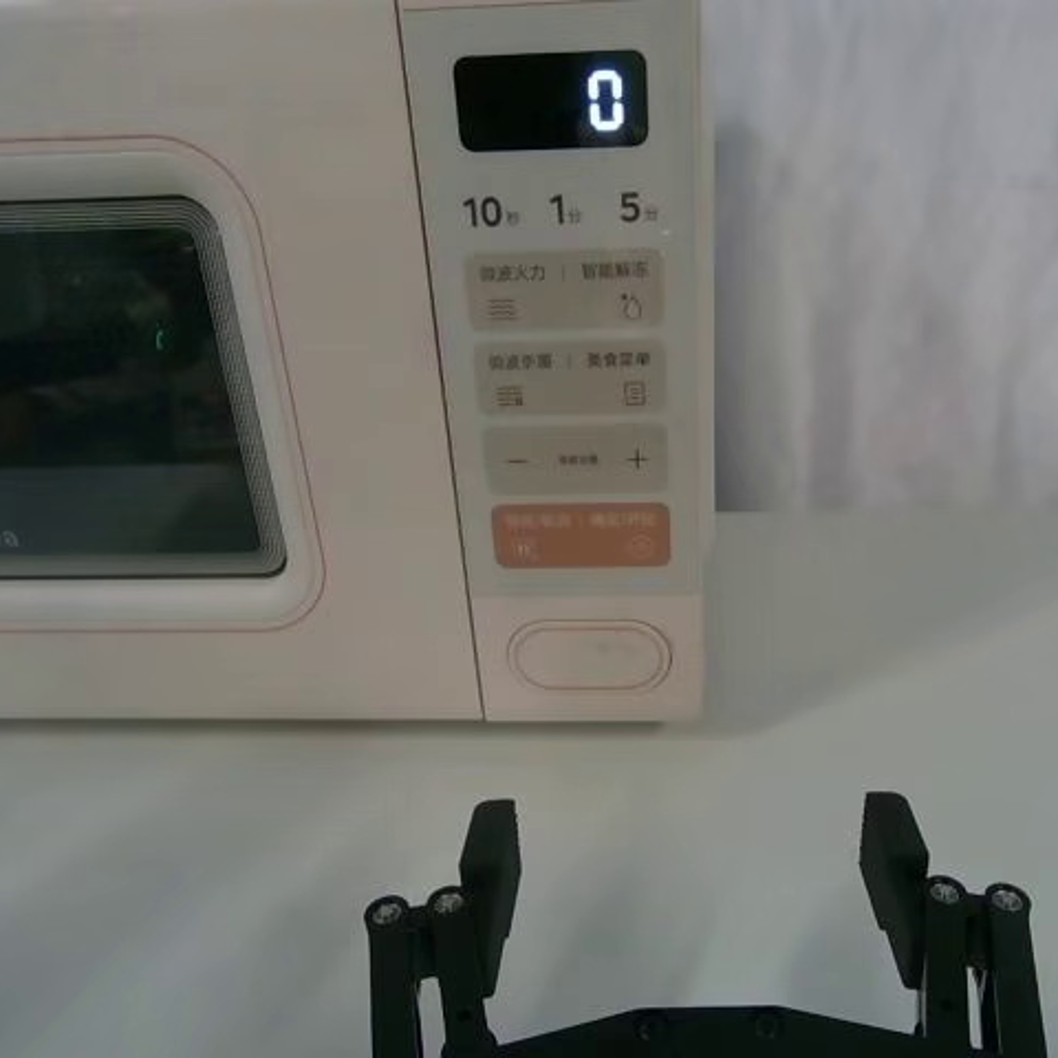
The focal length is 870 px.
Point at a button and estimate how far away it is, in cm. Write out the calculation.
Location: (589, 657)
Edge pixels: (510, 655), (668, 655)
Size in the image = 668 − 510 = 158 px
Actual size ≈ 5.6 cm
Depth = focal length × actual size ÷ size in the image = 870 × 5.6 ÷ 158 = 30.8 cm
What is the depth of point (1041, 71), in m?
0.51
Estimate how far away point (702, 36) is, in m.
0.23
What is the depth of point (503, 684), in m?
0.31
